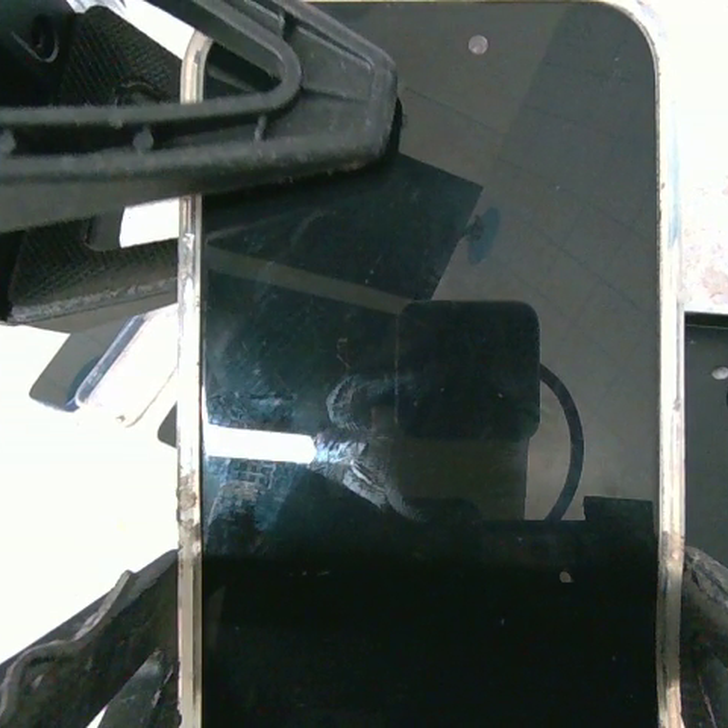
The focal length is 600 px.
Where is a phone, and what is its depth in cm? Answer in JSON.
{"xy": [433, 496], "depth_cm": 8.6}
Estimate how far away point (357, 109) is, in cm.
7.9
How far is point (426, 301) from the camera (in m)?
0.09
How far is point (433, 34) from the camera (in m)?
0.09
